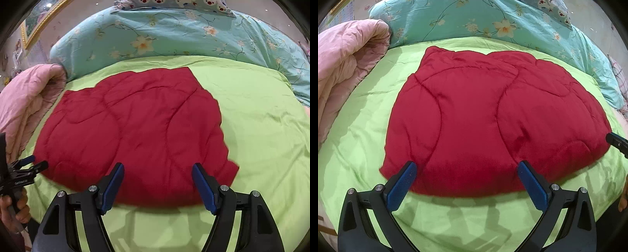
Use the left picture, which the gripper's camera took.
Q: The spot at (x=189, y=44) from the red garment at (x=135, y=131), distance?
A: Around 0.497 m.
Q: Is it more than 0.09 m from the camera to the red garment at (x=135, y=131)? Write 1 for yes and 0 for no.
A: 1
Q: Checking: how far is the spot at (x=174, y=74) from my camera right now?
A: Around 0.255 m.
